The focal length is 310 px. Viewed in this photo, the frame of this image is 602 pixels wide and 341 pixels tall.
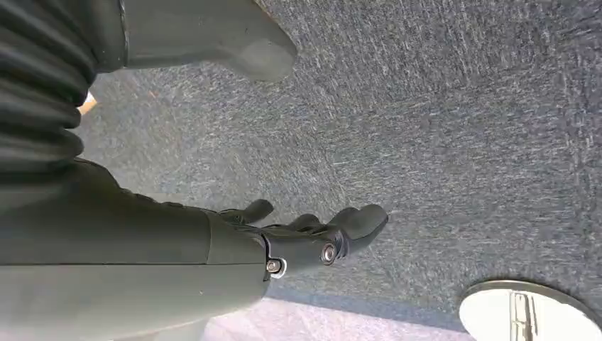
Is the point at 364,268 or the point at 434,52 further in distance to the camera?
the point at 364,268

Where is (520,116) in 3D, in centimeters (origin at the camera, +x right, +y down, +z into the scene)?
(40.8, -10.5, 56.8)

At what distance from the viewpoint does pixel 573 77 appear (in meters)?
0.501

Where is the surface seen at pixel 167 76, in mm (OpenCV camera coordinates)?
(-412, -296, 939)

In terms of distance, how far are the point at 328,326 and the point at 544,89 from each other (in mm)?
1284

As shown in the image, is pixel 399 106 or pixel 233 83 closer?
pixel 399 106

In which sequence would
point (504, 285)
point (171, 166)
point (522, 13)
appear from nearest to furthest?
point (522, 13) → point (504, 285) → point (171, 166)

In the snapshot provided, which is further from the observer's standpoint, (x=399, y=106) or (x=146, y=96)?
(x=146, y=96)

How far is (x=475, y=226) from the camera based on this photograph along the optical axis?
75.2cm

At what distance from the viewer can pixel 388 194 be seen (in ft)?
2.673

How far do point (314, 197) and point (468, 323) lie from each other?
1.929 ft

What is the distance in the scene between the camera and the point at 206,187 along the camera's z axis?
120.1cm

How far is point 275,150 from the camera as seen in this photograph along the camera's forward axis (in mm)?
913

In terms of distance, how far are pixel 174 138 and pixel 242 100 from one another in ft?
1.297

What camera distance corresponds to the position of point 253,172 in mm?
1019

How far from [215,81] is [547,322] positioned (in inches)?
42.55

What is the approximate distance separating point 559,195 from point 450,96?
30.4 cm

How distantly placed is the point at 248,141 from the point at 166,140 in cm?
39.6

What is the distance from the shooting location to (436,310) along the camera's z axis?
3.292 ft

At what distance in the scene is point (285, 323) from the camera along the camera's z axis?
5.363ft

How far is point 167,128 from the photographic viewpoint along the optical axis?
3.596 feet

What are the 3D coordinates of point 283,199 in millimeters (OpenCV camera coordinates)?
(-59, 91, 1029)

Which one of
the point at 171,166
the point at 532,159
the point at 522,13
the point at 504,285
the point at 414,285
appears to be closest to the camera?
the point at 522,13
